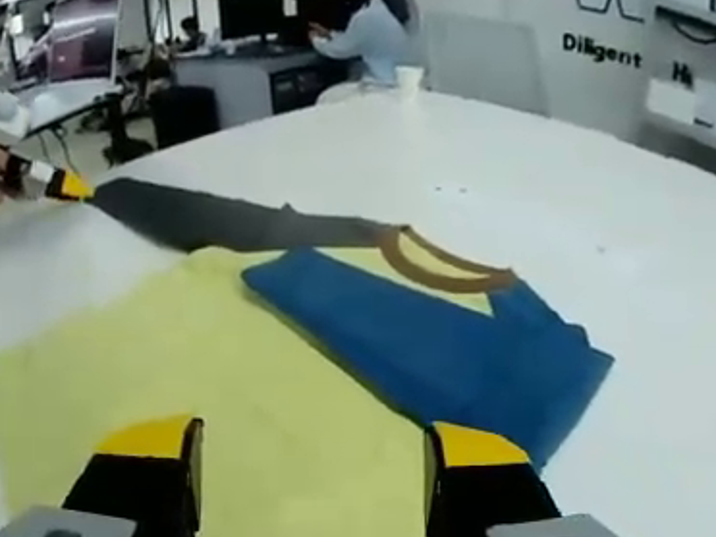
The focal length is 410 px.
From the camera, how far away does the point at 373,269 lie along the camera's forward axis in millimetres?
379

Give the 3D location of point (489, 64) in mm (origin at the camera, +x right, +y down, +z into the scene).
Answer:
(443, -642, 1160)

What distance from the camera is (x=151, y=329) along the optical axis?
1.005 ft

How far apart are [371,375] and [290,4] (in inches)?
180.89

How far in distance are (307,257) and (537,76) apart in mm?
1235

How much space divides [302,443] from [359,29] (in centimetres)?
220.8

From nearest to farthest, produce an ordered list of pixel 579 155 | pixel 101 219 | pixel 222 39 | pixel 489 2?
1. pixel 101 219
2. pixel 579 155
3. pixel 489 2
4. pixel 222 39

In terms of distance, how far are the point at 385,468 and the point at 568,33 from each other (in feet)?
8.730

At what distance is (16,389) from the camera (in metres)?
0.232

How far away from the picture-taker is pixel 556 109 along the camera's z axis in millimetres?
2247

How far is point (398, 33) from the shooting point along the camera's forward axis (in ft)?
6.604

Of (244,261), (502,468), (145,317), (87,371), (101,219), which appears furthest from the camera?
(101,219)

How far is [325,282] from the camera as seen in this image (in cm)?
35.6

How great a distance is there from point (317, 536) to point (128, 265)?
32.8 centimetres

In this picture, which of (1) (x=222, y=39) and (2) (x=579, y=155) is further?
(1) (x=222, y=39)

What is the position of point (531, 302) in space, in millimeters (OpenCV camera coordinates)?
(154, 31, 339)

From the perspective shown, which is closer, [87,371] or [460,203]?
[87,371]

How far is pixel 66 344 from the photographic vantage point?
280 mm

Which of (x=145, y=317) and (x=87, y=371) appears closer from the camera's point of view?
(x=87, y=371)

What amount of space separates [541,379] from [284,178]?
0.428 m

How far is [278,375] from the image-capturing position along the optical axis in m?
0.277

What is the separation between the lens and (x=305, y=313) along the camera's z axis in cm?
31.9

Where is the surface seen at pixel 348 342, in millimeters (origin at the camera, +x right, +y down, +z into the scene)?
(-6, 55, 297)
